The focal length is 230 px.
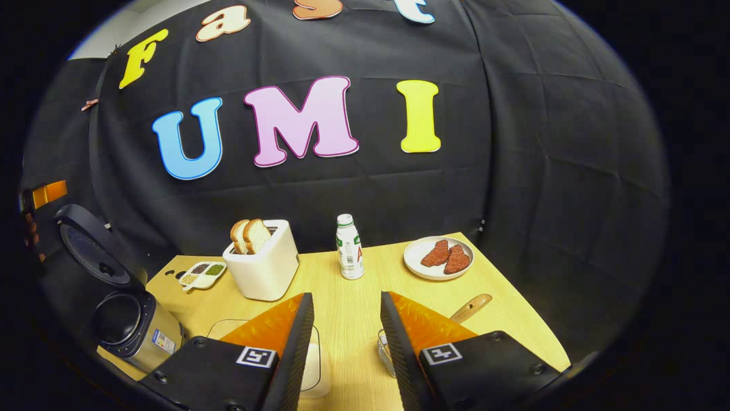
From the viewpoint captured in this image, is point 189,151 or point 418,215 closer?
point 189,151

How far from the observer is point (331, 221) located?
2.680 feet

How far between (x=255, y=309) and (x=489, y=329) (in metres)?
0.563

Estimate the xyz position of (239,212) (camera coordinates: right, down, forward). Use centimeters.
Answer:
(-46.1, 3.4, 71.5)

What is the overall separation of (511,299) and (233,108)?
1047 mm

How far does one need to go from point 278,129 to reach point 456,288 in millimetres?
770

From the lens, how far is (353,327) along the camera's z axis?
16.40 inches

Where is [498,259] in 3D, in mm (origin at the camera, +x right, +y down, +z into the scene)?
(650, 298, 887)

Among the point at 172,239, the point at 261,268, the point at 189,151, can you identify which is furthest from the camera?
the point at 172,239

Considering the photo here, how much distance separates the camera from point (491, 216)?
907 mm

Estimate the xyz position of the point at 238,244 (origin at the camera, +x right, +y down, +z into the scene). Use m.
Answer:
(-0.307, 0.111, 0.468)

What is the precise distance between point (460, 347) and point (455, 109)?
92.1 cm

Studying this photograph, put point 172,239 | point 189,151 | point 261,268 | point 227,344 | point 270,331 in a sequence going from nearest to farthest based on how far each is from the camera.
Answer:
point 227,344 < point 270,331 < point 261,268 < point 189,151 < point 172,239

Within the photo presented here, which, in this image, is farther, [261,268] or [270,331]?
[261,268]

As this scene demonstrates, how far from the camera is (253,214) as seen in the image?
734 millimetres

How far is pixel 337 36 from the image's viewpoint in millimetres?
579

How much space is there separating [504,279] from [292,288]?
0.591m

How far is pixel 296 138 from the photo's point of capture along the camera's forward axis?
687 mm

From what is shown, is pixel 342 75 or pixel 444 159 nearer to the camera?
pixel 342 75

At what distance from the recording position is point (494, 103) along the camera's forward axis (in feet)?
2.461

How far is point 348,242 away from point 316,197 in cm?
29.6

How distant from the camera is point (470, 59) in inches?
27.41

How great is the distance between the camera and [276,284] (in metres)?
0.494
